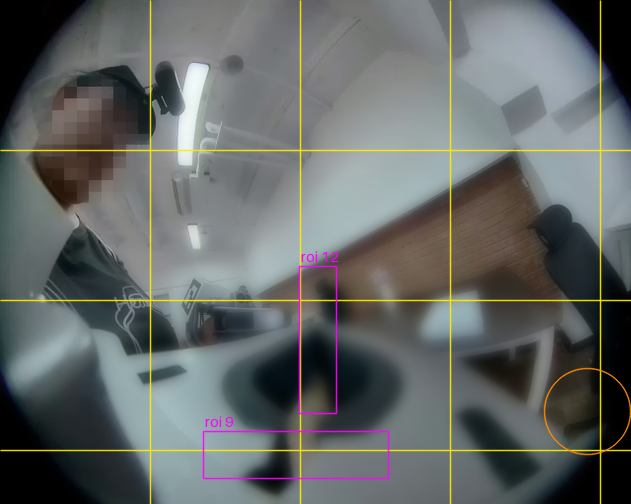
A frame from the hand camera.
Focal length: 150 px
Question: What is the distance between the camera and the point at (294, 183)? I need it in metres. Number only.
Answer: 2.22

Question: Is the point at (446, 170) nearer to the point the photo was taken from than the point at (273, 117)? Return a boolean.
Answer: true

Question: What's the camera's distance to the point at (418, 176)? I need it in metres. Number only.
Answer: 0.94

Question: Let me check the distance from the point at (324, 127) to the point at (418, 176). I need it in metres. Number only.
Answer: 1.42

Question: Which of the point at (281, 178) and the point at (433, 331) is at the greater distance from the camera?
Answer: point at (281, 178)

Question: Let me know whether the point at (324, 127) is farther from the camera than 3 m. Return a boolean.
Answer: false

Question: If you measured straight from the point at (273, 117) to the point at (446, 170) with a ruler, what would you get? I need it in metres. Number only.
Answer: 2.04

